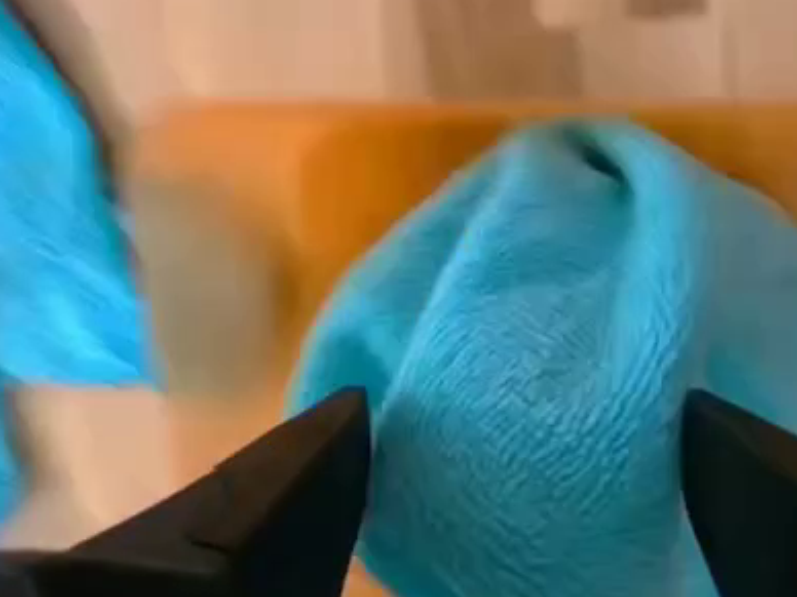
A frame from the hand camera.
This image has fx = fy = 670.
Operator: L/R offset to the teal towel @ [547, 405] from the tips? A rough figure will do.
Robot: right: 2 millimeters
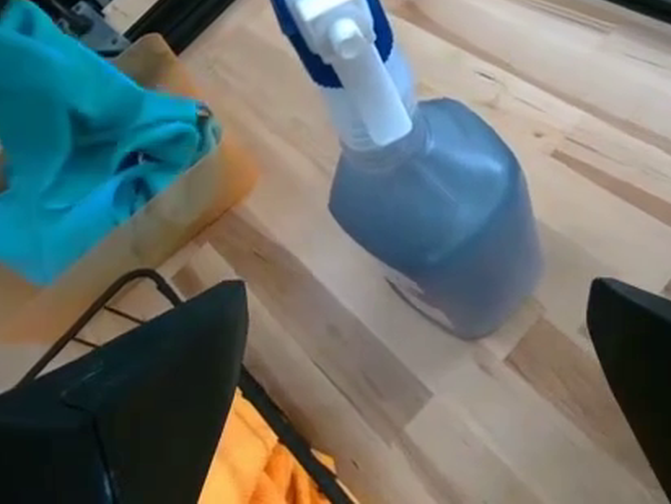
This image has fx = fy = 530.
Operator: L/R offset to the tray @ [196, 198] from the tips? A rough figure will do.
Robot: left: 157 millimeters
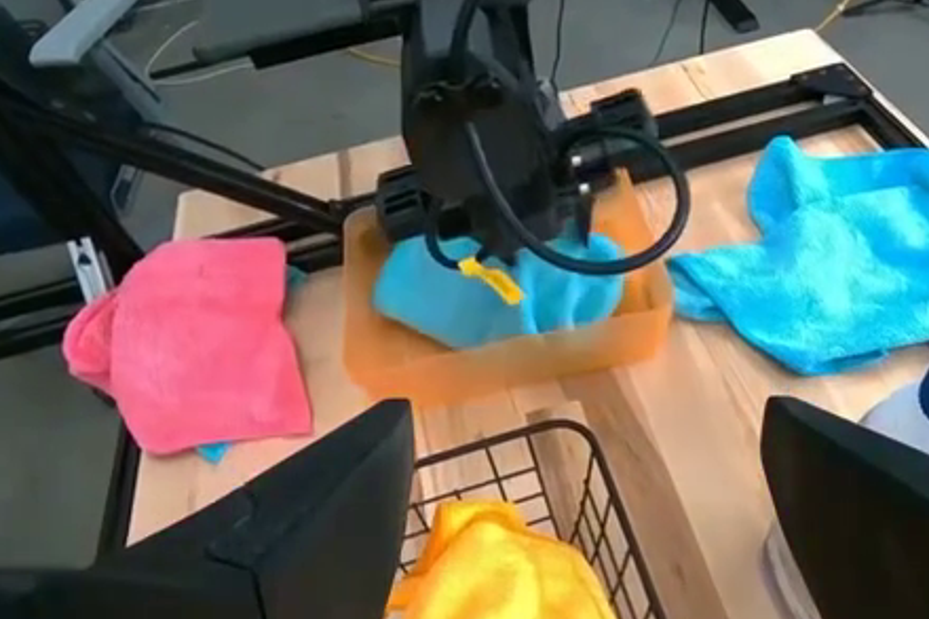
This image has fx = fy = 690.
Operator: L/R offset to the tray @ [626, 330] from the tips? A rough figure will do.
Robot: right: 59 millimeters
